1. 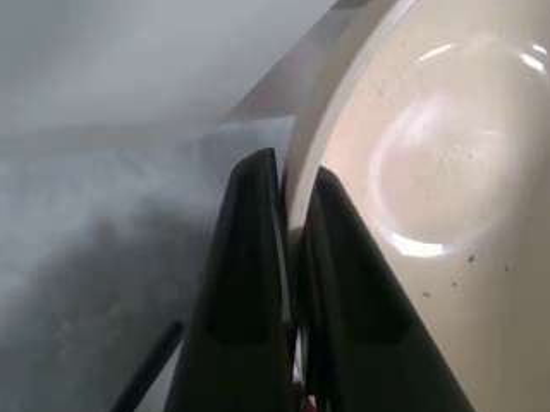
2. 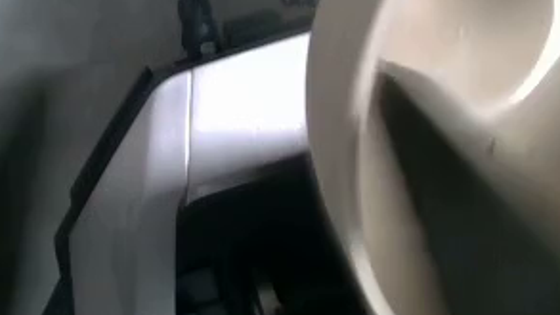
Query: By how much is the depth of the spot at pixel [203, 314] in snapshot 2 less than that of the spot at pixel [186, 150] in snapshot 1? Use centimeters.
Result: 26.9 centimetres
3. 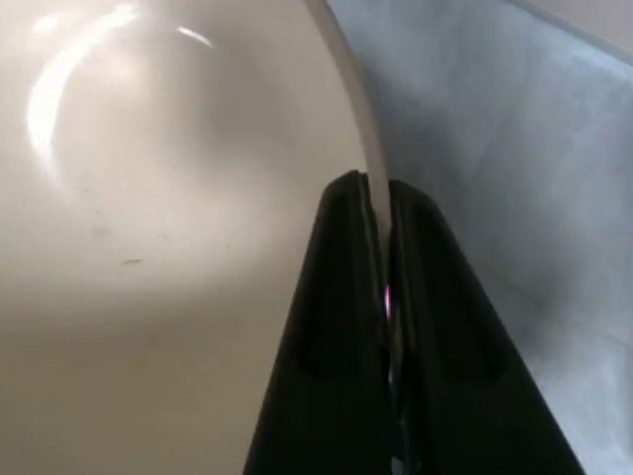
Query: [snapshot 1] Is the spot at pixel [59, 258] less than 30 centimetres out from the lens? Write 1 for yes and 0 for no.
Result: 0
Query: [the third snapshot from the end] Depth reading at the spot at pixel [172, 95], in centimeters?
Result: 47.7 centimetres
